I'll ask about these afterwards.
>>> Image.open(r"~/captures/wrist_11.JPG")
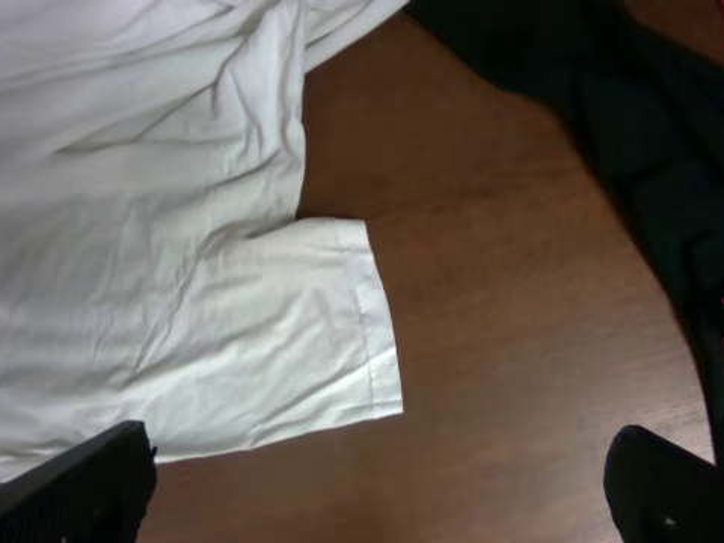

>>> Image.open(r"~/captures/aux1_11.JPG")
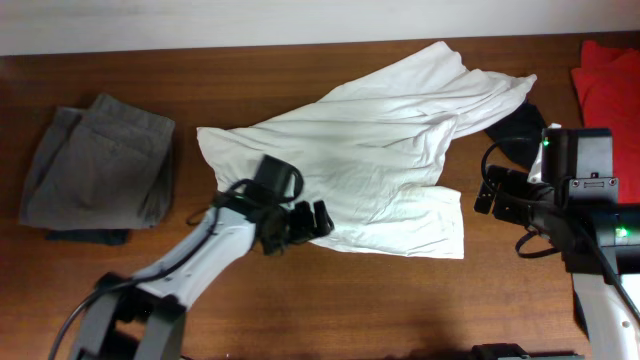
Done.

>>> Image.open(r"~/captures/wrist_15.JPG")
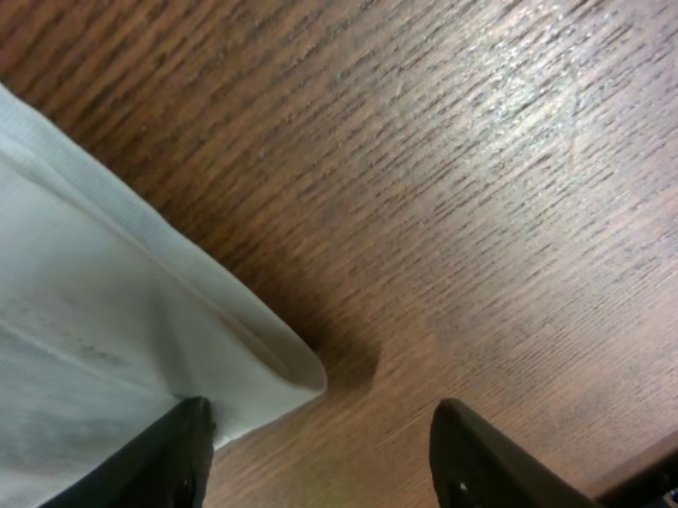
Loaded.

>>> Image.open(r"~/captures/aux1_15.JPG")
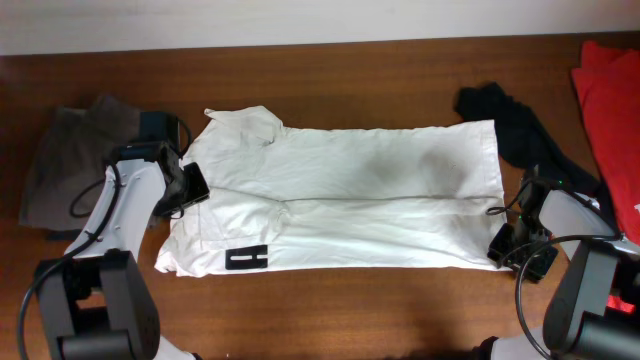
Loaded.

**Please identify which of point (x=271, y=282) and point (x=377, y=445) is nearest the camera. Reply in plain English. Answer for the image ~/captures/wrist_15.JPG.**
Closer: point (x=271, y=282)

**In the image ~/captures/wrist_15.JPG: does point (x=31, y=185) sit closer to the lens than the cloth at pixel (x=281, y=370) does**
yes

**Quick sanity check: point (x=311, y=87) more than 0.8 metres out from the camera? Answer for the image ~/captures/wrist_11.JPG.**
no

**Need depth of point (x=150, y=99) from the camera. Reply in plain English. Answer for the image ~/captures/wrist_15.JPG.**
0.06 metres, roughly.

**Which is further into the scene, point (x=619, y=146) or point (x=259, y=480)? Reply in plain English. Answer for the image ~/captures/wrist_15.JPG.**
Point (x=259, y=480) sits farther back.

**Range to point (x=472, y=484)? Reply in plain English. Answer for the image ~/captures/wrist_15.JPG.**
Around 0.07 metres.

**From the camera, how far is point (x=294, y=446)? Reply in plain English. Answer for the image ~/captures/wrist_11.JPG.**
0.36 metres from the camera.

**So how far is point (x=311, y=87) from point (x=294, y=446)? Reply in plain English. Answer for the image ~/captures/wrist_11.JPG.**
Around 0.27 metres, point to point.

